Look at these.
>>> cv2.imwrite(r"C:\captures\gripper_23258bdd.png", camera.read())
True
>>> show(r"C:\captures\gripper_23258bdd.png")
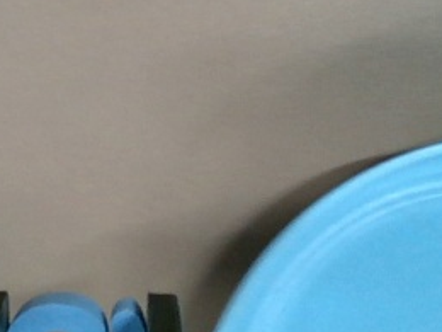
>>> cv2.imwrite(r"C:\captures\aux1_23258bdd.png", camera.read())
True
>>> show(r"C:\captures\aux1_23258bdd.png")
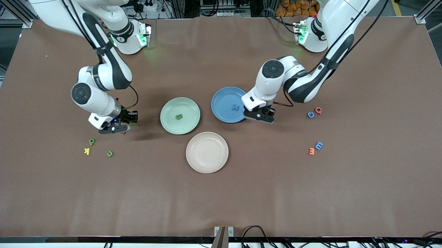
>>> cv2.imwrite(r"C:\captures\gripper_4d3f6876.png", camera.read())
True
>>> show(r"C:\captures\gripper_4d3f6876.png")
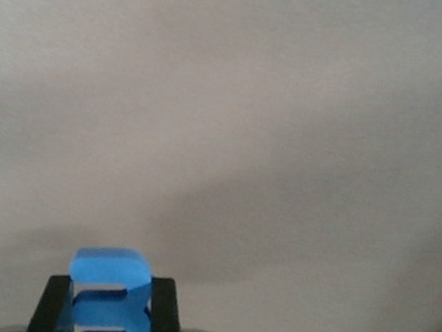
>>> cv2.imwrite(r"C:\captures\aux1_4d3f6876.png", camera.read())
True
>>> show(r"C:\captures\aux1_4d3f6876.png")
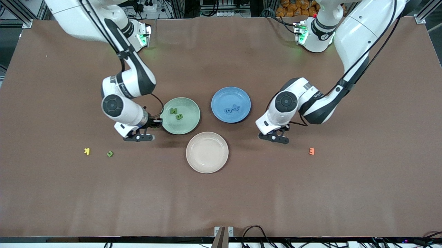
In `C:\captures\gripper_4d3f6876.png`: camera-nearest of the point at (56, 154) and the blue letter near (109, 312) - The blue letter near (109, 312)
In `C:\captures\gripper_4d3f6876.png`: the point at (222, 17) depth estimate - 18.0 cm
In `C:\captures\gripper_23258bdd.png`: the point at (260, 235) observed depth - 23.5 cm
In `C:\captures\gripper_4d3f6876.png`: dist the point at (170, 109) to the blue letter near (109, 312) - 7.5 cm
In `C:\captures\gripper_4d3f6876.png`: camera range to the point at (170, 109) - 18.8 cm
